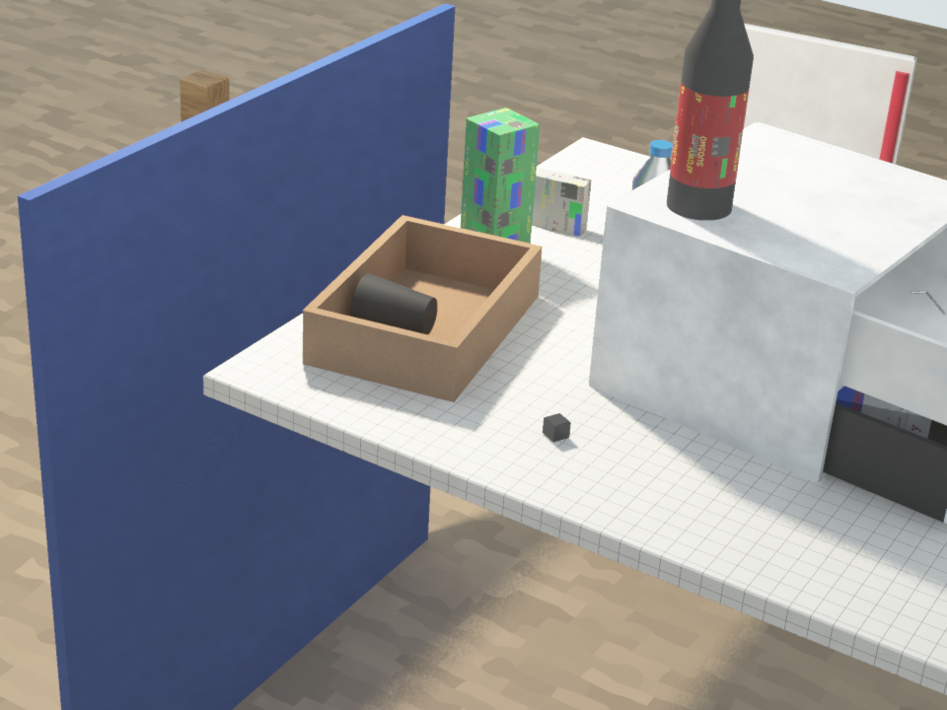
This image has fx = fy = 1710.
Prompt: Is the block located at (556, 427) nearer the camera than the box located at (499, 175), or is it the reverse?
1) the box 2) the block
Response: 2)

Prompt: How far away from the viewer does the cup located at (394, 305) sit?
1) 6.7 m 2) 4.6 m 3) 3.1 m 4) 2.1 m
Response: 4)

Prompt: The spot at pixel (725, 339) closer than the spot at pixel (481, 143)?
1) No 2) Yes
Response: 2)

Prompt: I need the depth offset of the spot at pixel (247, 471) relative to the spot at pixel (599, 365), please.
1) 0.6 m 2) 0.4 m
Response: 1)

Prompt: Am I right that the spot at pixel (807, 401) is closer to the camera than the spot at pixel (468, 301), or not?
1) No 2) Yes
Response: 2)

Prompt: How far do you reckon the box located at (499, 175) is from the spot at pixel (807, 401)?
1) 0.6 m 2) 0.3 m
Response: 1)

